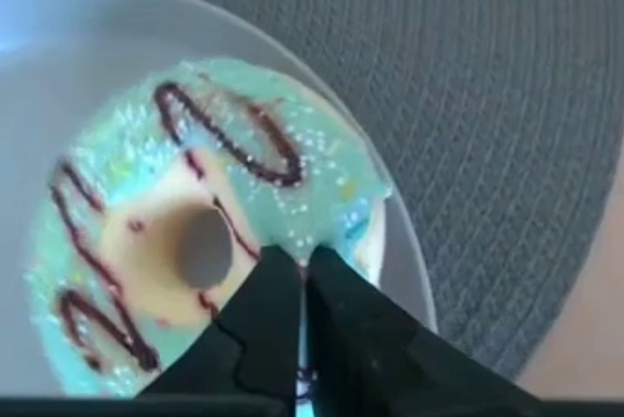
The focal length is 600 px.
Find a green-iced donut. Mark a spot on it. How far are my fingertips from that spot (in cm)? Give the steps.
Where the fingertips would meet: at (307, 291), depth ≈ 10.9 cm
Green-iced donut: at (193, 254), depth ≈ 13.1 cm
Forward = object depth - fingertip depth = 13.1 - 10.9 = 2.2 cm
Right of the fingertips ≈ -2.3 cm
Down from the fingertips ≈ -0.4 cm
Straight-line distance = √(forward² + right² + down²) = √(2.2² + (-2.3)² + (-0.4)²) = 3.2 cm
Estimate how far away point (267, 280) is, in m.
0.091
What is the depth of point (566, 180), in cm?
15.4
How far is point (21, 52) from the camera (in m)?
0.169
